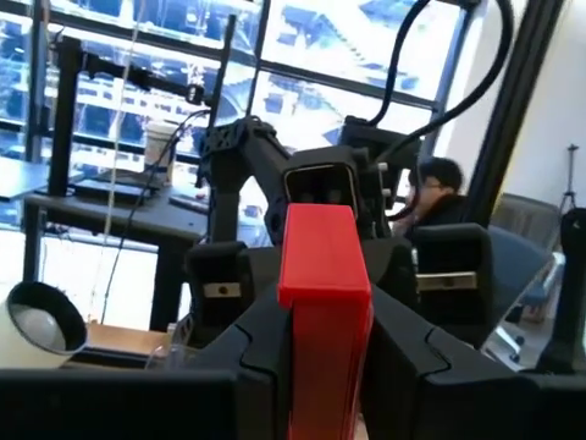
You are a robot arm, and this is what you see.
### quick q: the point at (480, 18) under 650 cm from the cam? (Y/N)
Y

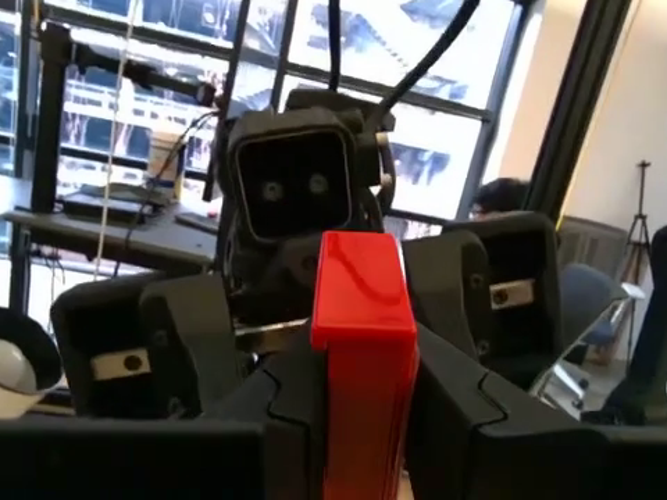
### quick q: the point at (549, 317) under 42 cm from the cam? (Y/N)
Y

